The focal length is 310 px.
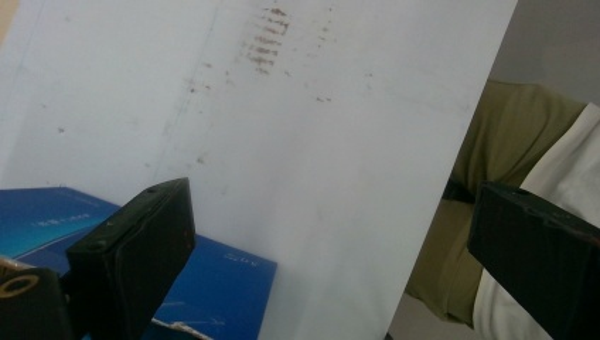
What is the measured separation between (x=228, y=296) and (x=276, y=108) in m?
0.19

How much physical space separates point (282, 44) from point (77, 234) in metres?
0.26

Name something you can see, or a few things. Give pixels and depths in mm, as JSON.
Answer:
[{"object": "blue box", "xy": [218, 282], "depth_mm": 243}]

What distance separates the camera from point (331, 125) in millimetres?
332

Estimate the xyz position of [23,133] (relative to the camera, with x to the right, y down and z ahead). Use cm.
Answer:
(-30.1, -4.0, 33.2)

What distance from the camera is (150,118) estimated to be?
1.086ft

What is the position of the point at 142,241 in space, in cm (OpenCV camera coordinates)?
(-3.6, 1.6, 6.9)

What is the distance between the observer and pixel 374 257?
33.2 centimetres

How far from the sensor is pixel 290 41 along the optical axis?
332mm

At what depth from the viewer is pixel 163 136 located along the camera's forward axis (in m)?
0.33

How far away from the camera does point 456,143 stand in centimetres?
33.3

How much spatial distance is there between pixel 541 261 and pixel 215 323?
17.5cm

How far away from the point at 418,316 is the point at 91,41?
2.772 ft

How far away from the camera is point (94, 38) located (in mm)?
331

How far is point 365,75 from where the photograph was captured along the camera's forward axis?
13.10 inches
